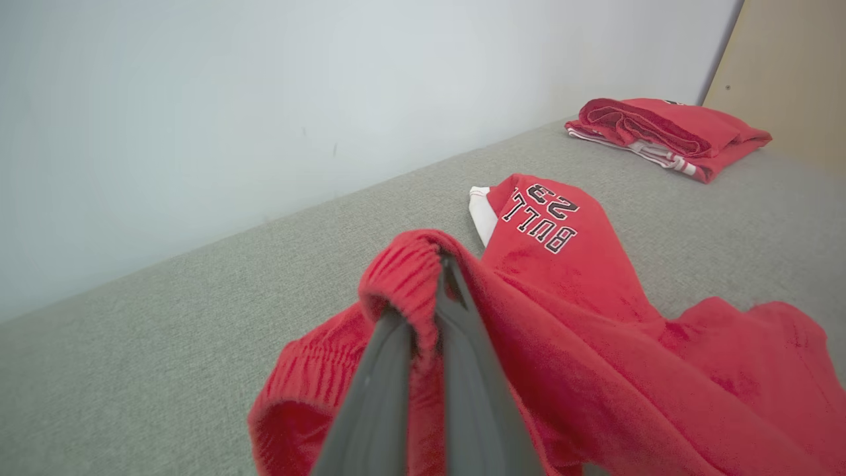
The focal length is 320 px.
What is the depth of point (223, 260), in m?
0.271
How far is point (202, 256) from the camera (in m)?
0.279
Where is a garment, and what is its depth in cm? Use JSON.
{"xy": [694, 139], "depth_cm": 32.7}
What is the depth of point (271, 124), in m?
0.407
